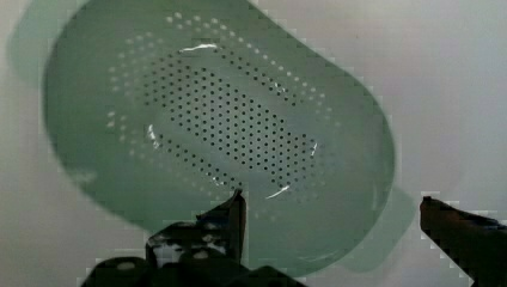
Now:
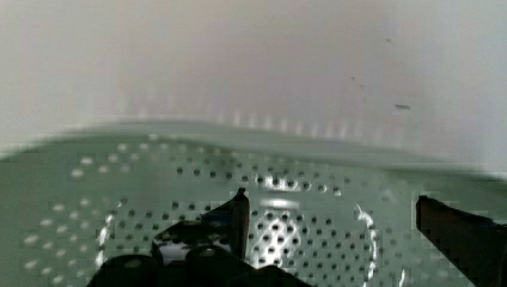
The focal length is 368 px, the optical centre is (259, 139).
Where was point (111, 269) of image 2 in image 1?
on the gripper
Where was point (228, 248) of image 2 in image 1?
on the gripper
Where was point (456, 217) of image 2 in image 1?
on the gripper
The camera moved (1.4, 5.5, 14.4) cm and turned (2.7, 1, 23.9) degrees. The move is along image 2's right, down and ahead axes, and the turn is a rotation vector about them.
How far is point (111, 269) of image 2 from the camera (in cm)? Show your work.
In image 1: it moves with the camera, so can't triangulate
Depth by eye ~ 9.7 cm
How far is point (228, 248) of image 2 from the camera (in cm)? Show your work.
In image 1: it moves with the camera, so can't triangulate
Depth by eye ~ 11.1 cm
